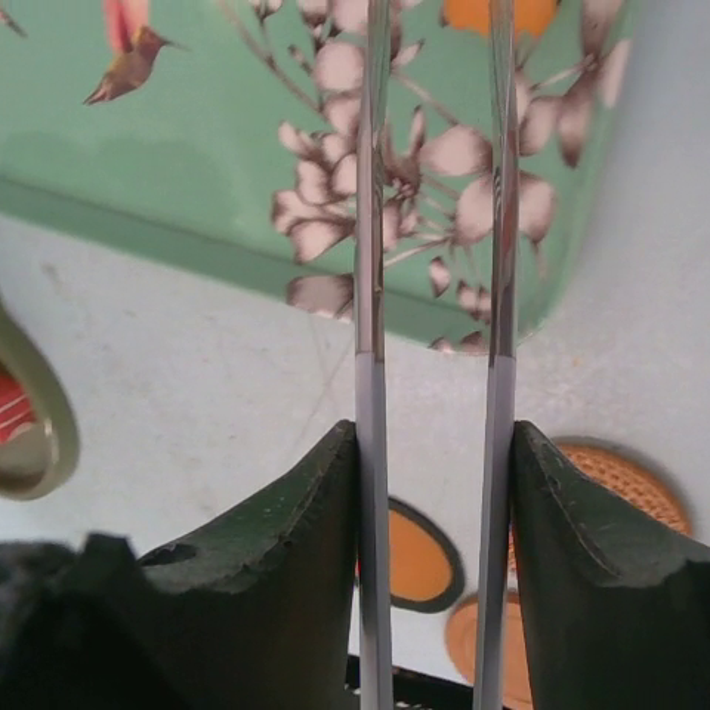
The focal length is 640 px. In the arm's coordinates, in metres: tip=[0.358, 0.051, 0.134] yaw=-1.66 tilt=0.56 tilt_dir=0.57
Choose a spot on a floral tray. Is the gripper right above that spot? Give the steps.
Floral tray: at (2, 104)
Going straight down, the gripper lands at: (548, 275)
Error right in the picture ≈ -0.279 m
Error up in the picture ≈ 0.061 m
Picture right, in the arm's axes = (cos(yaw), sin(yaw)) = (cos(-1.66), sin(-1.66)) = (-0.089, -0.996)
Picture up, in the arm's axes = (-sin(yaw), cos(yaw)) = (0.996, -0.089)
Move = error right × picture right + error up × picture up = -0.279 × (-0.089, -0.996) + 0.061 × (0.996, -0.089) = (0.086, 0.272) m
New position = tip + move = (0.358, 0.051) + (0.086, 0.272) = (0.444, 0.323) m
Distance to move = √(0.086² + 0.272²) = 0.285 m
Lined up (within 0.02 m)? 0.285 ≥ 0.02, so no
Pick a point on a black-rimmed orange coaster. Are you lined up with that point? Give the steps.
Black-rimmed orange coaster: at (425, 562)
Going straight down, the gripper lands at: (548, 275)
Error right in the picture ≈ -0.061 m
Error up in the picture ≈ -0.177 m
Picture right, in the arm's axes = (cos(yaw), sin(yaw)) = (cos(-1.66), sin(-1.66)) = (-0.089, -0.996)
Picture up, in the arm's axes = (-sin(yaw), cos(yaw)) = (0.996, -0.089)
Move = error right × picture right + error up × picture up = -0.061 × (-0.089, -0.996) + (-0.177) × (0.996, -0.089) = (-0.171, 0.077) m
New position = tip + move = (0.358, 0.051) + (-0.171, 0.077) = (0.187, 0.128) m
Distance to move = √((-0.171)² + 0.077²) = 0.188 m
Lined up (within 0.02 m)? 0.188 ≥ 0.02, so no
